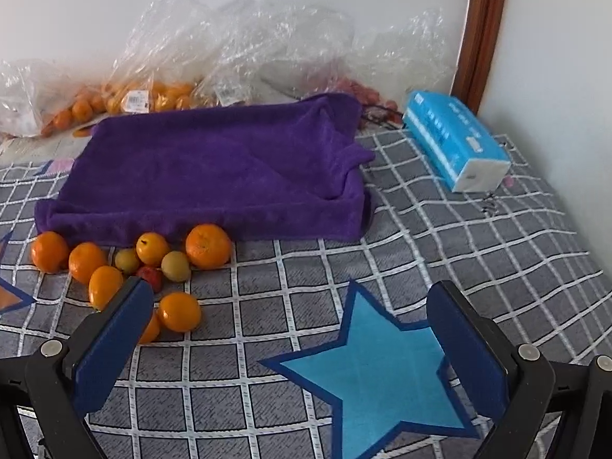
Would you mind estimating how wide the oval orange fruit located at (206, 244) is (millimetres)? 41 mm
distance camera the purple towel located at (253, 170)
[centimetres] 38 cm
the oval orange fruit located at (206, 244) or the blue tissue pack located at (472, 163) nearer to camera the oval orange fruit
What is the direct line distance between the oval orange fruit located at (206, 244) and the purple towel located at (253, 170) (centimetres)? 13 cm
